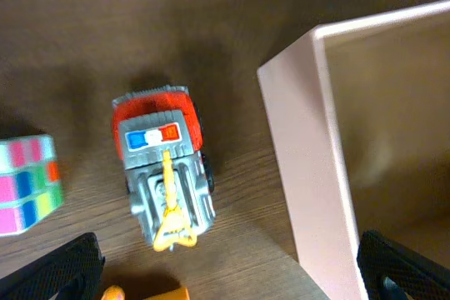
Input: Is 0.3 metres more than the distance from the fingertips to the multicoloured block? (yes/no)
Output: Yes
